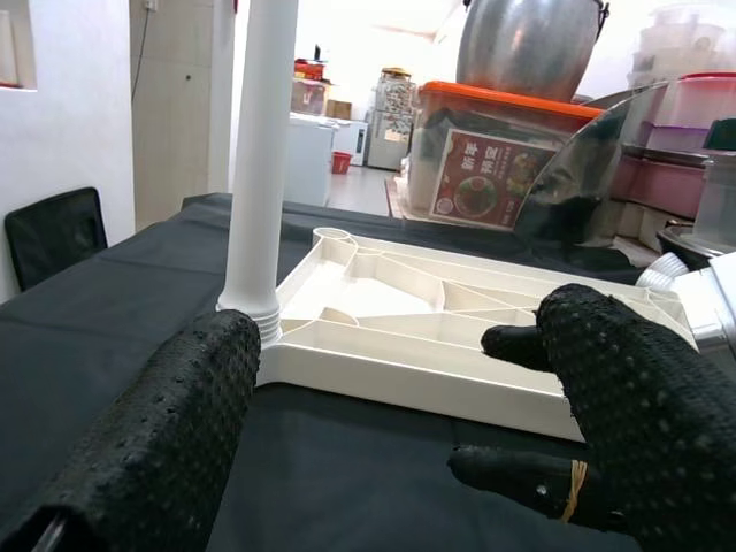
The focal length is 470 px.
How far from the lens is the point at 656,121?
3.364 ft

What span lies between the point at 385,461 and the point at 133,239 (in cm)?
49.3

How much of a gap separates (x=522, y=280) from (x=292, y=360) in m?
0.383

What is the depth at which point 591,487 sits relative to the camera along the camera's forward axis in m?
0.200

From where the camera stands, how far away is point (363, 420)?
331 millimetres

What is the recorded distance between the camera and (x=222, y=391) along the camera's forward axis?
0.076 m

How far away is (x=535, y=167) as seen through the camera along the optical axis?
3.261ft

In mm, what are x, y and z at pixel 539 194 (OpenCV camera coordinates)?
(360, -185, 1002)

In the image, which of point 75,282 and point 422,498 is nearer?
point 422,498

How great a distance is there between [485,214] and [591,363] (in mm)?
984

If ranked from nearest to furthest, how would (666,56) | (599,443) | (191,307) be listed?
(599,443)
(191,307)
(666,56)

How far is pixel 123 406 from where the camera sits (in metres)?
0.065

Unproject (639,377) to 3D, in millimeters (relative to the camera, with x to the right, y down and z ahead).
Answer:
(41, 15, 71)

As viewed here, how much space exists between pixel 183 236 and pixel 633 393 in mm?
664

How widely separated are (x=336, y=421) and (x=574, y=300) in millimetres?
258

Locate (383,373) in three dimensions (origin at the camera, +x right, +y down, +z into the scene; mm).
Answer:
(7, 69, 345)

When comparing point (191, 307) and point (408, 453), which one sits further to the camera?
point (191, 307)

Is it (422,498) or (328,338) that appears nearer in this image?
(422,498)

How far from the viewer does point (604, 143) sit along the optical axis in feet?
3.258

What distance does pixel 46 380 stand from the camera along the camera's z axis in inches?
12.41

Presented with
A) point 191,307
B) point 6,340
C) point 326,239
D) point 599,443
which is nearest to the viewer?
point 599,443

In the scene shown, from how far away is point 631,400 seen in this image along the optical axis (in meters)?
0.072

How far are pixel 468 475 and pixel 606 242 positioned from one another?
1.039 metres
